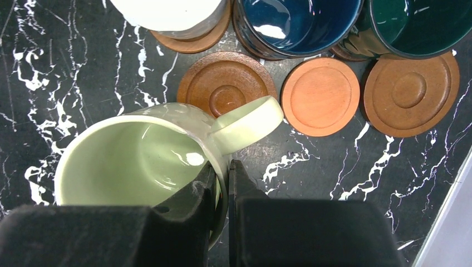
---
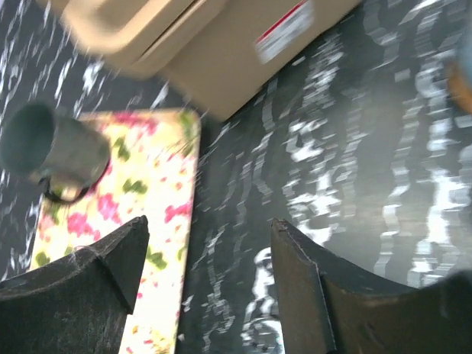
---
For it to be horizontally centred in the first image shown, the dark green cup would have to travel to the left.
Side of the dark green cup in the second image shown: left.
